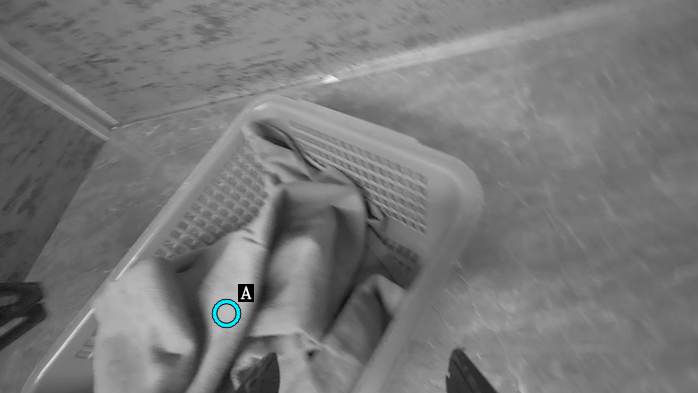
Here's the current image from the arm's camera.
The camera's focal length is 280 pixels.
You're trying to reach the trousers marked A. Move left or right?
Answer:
Left.
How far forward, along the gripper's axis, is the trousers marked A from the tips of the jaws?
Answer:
8.7 centimeters.
